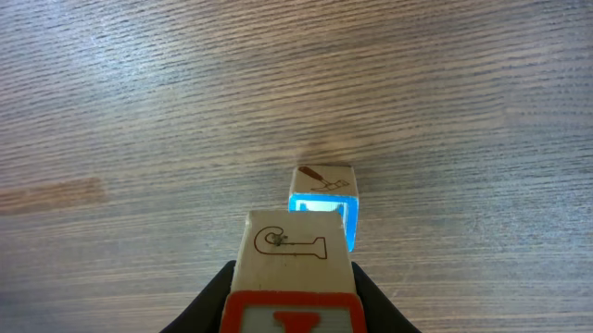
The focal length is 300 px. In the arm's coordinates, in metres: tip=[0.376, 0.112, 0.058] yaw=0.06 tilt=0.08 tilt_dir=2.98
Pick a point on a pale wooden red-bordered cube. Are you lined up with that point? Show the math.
Pale wooden red-bordered cube: pixel (293, 248)
Spot straight below the gripper: (300, 213)
Offset right in the image ≈ 0.001 m
Offset up in the image ≈ 0.017 m, ignoring height (the point only appears below the landing spot because of the viewpoint)
Image right, in the arm's axes = (cos(yaw), sin(yaw)) = (cos(0.06), sin(0.06)) = (0.998, 0.060)
Image up, in the arm's axes = (-sin(yaw), cos(yaw)) = (-0.060, 0.998)
Move = offset right * image right + offset up * image up = 0.001 * (0.998, 0.060) + 0.017 * (-0.060, 0.998) = (0.000, 0.017) m
Goal = tip + move = (0.376, 0.112) + (0.000, 0.017) = (0.376, 0.129) m
Distance to move = sqrt(0.000^2 + 0.017^2) = 0.017 m
Lined up (within 0.02 m)? 0.017 < 0.02, so yes
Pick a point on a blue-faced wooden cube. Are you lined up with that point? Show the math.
Blue-faced wooden cube: pixel (325, 202)
Spot straight below the gripper: (300, 213)
Offset right in the image ≈ 0.010 m
Offset up in the image ≈ 0.005 m
Image right, in the arm's axes = (cos(yaw), sin(yaw)) = (cos(0.06), sin(0.06)) = (0.998, 0.060)
Image up, in the arm's axes = (-sin(yaw), cos(yaw)) = (-0.060, 0.998)
Move = offset right * image right + offset up * image up = 0.010 * (0.998, 0.060) + 0.005 * (-0.060, 0.998) = (0.010, 0.006) m
Goal = tip + move = (0.376, 0.112) + (0.010, 0.006) = (0.386, 0.118) m
Distance to move = sqrt(0.010^2 + 0.006^2) = 0.012 m
Lined up (within 0.02 m)? 0.012 < 0.02, so yes
